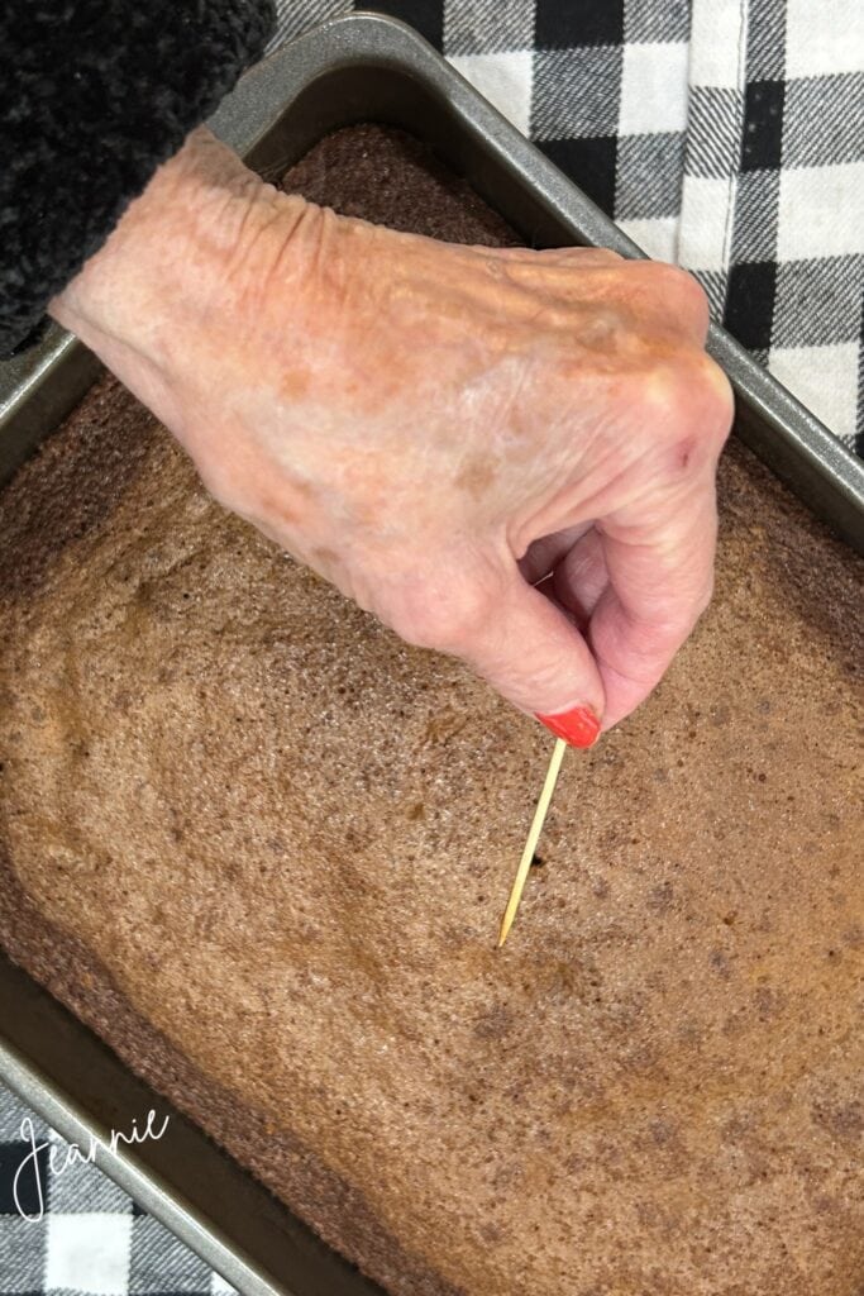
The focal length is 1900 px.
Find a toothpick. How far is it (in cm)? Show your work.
Location: (531, 839)
Edges: (500, 948), (562, 741)
Size in pixels = sqrt((562 - 500)^2 + (948 - 741)^2) = 216 px
True size ≈ 5.1 cm
Distance from the camera = focal length * true size / size in pixels = 1900 * 5.1 / 216 = 44.9 cm
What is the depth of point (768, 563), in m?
0.465
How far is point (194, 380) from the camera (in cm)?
36.3
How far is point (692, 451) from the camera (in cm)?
37.2
